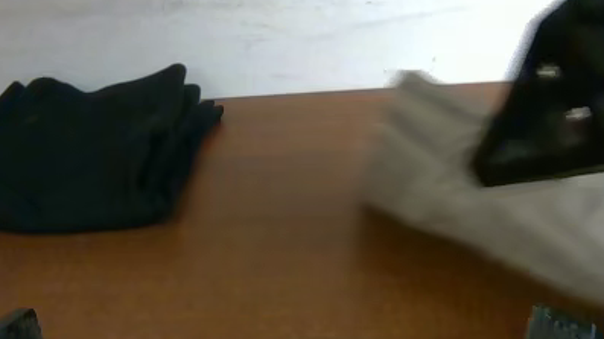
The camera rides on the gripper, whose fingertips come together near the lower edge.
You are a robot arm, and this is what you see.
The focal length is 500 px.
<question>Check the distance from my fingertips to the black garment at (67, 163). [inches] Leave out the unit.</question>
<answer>16.4</answer>
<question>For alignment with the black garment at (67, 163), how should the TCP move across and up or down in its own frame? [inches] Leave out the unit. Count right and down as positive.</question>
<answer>(-8.1, 5.3)</answer>
